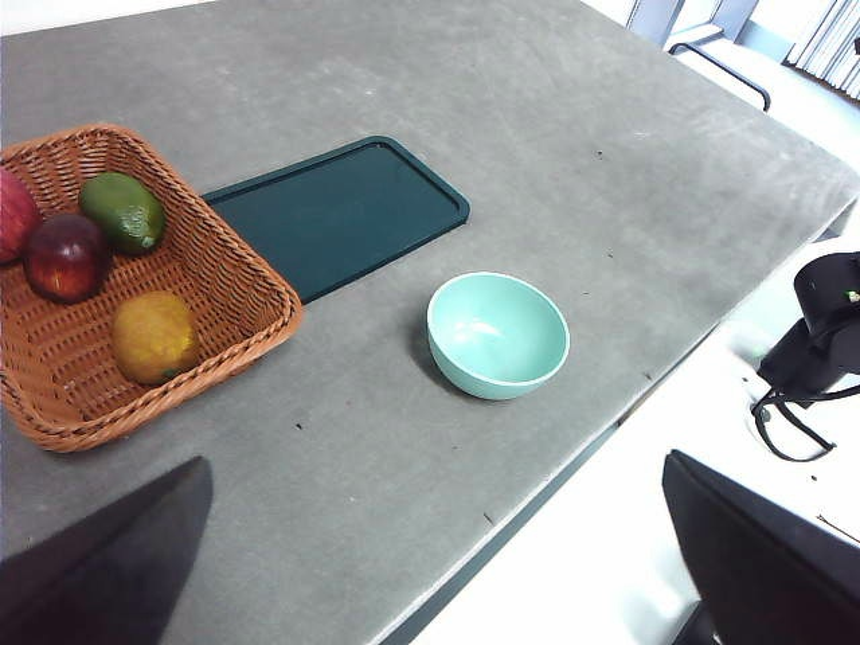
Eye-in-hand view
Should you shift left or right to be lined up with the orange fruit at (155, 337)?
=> left
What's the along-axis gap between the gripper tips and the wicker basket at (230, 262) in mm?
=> 371
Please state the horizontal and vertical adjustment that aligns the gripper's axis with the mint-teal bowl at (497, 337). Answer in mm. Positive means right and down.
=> 51, 132
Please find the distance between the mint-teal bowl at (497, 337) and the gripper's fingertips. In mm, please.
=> 425
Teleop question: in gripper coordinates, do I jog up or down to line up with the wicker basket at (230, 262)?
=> down
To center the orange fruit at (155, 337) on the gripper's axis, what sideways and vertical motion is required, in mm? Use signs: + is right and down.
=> -200, 88
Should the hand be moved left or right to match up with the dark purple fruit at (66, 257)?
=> left
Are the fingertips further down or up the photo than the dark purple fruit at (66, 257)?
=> down
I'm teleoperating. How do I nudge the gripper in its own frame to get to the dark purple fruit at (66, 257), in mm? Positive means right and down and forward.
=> -275, 42, 333
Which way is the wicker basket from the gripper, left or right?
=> left
